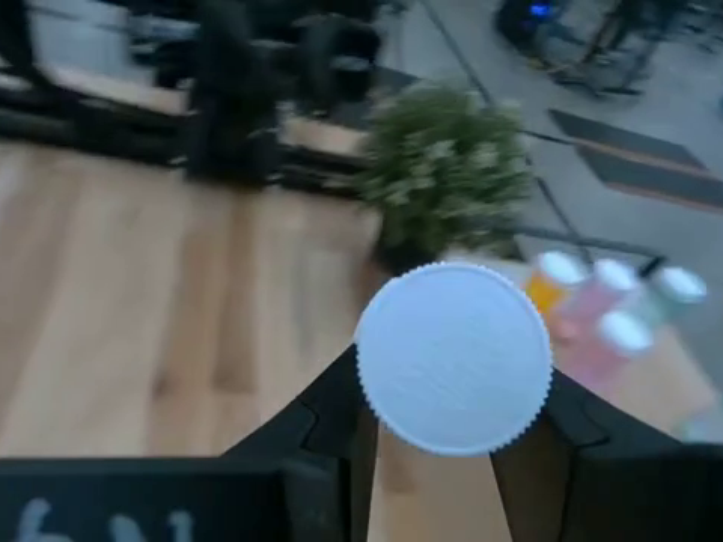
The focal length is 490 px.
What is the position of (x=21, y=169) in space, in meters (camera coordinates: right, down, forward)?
(-0.341, -0.102, 0.496)

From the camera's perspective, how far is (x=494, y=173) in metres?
0.413

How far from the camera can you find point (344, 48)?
387 mm

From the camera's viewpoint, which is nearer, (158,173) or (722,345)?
(158,173)

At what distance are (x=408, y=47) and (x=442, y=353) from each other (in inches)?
141.84

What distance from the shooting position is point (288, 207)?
587 mm

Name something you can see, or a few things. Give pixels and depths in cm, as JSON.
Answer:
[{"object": "cap", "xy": [455, 357], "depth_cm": 6.5}]

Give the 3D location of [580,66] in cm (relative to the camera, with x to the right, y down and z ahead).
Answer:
(182.9, -170.1, 399.0)

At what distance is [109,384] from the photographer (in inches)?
14.57

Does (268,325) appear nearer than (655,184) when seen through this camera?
Yes

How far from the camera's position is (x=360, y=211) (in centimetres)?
62.7

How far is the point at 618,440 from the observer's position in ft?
0.199

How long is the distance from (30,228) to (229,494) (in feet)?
1.670

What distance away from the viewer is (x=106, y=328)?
0.401 meters

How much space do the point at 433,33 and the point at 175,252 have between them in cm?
374.4

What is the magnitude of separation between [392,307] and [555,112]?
12.308ft

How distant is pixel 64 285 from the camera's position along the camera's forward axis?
16.47 inches

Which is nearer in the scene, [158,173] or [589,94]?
[158,173]
